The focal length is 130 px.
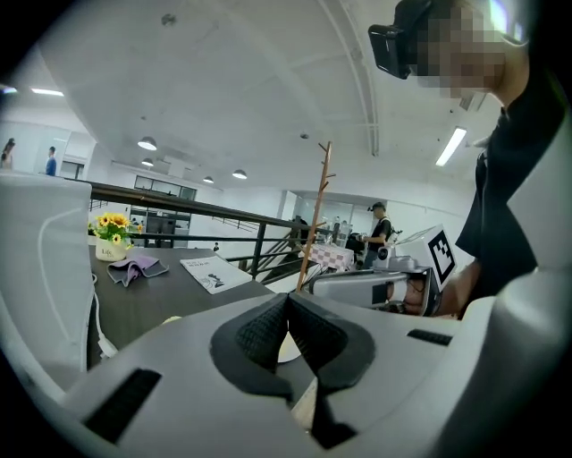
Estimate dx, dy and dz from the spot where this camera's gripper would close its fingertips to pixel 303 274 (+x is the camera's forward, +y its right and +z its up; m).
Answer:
(0.886, 0.127, -0.290)

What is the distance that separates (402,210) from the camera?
2.765m

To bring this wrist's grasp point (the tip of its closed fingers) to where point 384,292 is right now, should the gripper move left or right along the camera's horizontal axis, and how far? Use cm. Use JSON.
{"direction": "right", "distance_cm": 9.0}

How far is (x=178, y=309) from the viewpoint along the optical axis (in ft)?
0.825

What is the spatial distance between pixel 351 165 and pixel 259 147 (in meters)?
2.850

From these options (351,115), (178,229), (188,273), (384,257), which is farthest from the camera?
(178,229)

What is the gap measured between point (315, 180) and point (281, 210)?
5.517ft

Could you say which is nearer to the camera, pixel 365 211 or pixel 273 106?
pixel 273 106

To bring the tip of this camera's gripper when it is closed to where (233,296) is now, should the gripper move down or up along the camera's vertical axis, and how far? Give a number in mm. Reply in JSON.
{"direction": "down", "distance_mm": 159}

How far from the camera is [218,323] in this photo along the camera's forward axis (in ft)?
0.197

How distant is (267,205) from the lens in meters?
5.178

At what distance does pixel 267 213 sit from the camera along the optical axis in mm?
5141

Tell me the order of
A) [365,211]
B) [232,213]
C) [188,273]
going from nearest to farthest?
1. [188,273]
2. [232,213]
3. [365,211]

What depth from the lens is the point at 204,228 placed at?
19.528ft

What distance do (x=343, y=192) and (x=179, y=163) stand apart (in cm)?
603.8

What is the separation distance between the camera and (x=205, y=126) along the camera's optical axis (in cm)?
284.5

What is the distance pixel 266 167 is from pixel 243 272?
192.37 inches

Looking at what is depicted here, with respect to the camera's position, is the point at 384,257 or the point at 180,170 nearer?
the point at 384,257

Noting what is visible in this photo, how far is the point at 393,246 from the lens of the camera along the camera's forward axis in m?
0.164

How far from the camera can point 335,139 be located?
123.47 inches

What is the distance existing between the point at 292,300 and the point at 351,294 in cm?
6.3

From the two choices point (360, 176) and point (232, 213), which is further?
point (360, 176)

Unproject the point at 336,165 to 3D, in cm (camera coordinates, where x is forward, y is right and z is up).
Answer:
(369.0, 151.6, 189.1)

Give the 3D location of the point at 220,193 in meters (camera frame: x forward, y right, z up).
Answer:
(6.014, -3.136, 1.704)

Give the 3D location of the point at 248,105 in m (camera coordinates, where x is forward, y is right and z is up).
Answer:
(2.315, -0.834, 2.749)

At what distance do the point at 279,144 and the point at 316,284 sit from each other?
14.605 feet

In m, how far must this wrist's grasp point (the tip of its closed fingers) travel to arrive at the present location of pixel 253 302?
0.038
